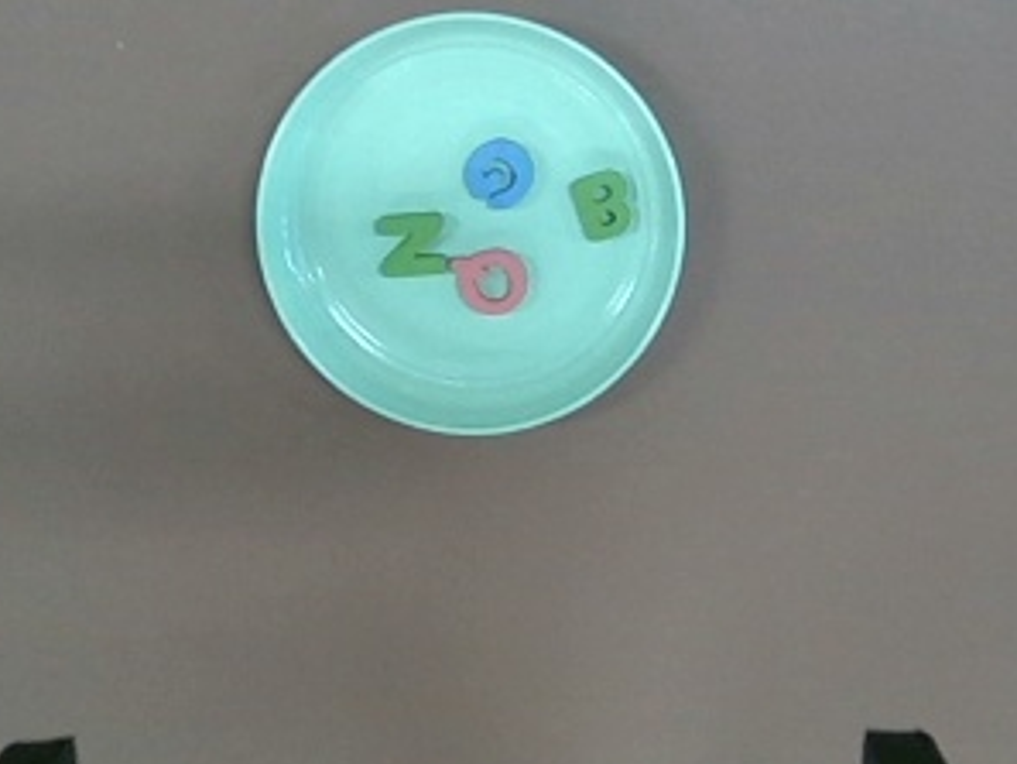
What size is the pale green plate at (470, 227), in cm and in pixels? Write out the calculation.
Actual size ≈ 19.8 cm
Edges: (258, 224), (683, 224)
Size in pixels = 683 − 258 = 425 px
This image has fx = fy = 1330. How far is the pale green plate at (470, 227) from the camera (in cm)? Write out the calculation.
Distance from the camera = focal length × actual size ÷ size in pixels = 1330 × 19.8 ÷ 425 = 62.0 cm
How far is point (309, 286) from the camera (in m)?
0.634
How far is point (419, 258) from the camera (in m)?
0.636
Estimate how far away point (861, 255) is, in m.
0.639
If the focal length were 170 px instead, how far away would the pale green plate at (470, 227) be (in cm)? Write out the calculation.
Distance from the camera = focal length × actual size ÷ size in pixels = 170 × 19.8 ÷ 425 = 7.9 cm
